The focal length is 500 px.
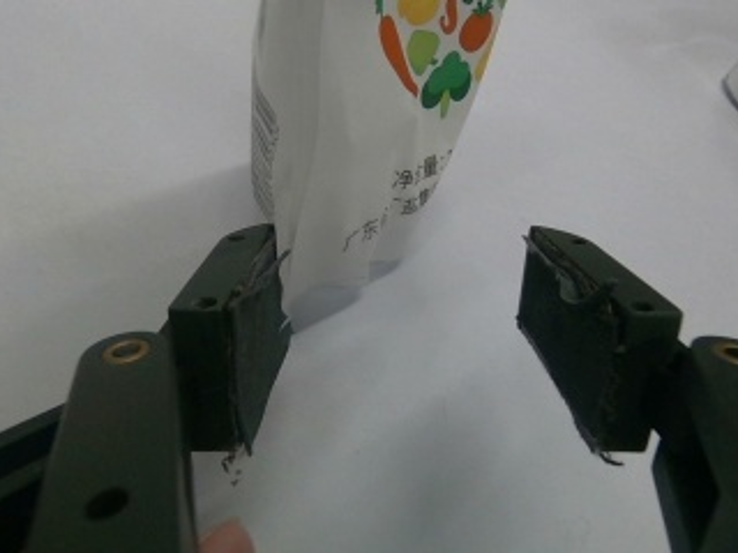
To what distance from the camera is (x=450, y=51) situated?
0.111m

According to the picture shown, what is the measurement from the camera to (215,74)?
0.171 metres

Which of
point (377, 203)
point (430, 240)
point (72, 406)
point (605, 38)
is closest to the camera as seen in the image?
point (72, 406)

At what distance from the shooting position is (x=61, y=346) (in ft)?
0.338

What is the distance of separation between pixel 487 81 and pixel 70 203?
17.4cm

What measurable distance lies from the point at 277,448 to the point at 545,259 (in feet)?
0.218

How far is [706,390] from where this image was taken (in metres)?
0.064

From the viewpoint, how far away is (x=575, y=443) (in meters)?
0.124

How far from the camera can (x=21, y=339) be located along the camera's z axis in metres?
0.102

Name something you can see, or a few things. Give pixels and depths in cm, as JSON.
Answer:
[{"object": "standing salt pouch", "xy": [370, 139], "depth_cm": 10.0}]

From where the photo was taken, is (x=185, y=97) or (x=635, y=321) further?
(x=185, y=97)

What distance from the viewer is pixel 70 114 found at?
142 mm

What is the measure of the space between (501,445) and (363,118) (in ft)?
0.265

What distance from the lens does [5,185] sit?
122mm

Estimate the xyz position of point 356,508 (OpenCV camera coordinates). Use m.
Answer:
(-0.003, 0.047, 0.101)

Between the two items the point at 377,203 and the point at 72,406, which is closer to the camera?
the point at 72,406

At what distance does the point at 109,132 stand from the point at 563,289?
0.129 metres

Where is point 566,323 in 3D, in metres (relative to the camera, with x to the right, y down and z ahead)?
(0.036, 0.009, 0.091)
